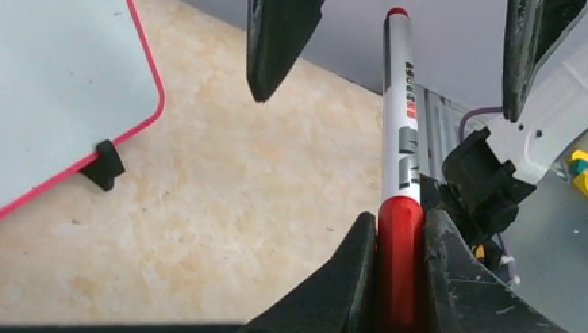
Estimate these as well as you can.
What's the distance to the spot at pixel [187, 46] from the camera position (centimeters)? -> Approximately 72.4 centimeters
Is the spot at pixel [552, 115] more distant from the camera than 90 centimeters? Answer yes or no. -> No
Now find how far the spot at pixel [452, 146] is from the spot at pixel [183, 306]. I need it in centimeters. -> Approximately 47.6 centimeters
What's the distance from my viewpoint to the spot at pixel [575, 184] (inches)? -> Approximately 35.2 inches
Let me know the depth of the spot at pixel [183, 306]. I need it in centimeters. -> Approximately 49.2 centimeters
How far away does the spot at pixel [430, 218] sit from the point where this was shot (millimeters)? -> Approximately 133 millimeters
